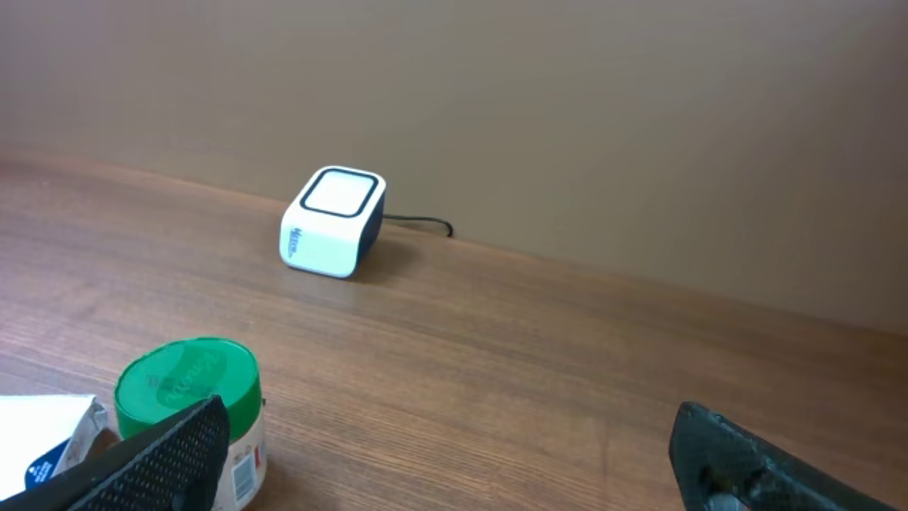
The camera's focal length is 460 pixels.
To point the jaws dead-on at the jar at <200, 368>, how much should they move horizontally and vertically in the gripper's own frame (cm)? left by 13.0 cm and down by 8.1 cm
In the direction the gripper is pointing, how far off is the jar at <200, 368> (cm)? 11.8 cm
